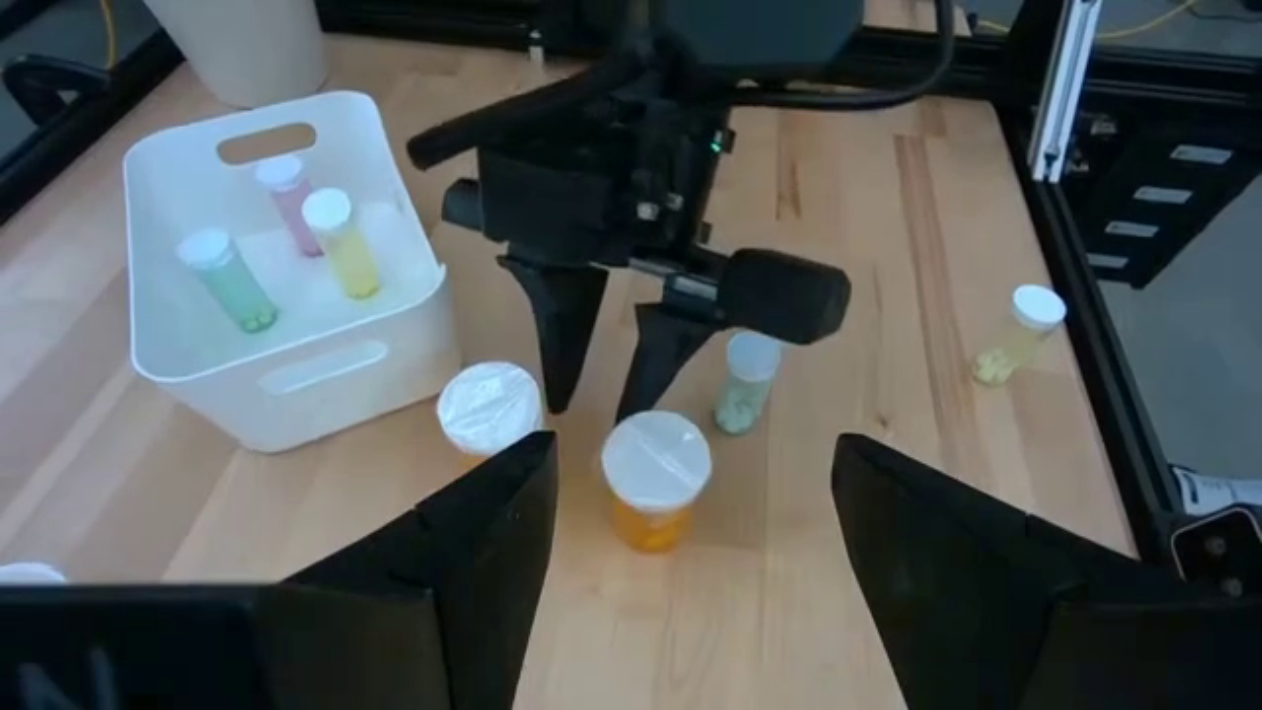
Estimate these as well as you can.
Operator: Which horizontal direction in the camera image points from the pale yellow medicine bottle located at 1036,302 toward the white cap located at 655,454: right or left?
A. left B. right
Robot: A
Operator: Suppose a light puff of air blows the white cap located at 655,454 slightly toward the camera's right. Do the white cap located at 655,454 and the pale yellow medicine bottle located at 1036,302 end up further apart or closer together?
A. closer together B. further apart
Robot: A
Operator: Scanning this photo from top to bottom, which do you reach first, the pale yellow medicine bottle located at 1036,302 or the white cap located at 655,454?
A. the white cap B. the pale yellow medicine bottle
Robot: B
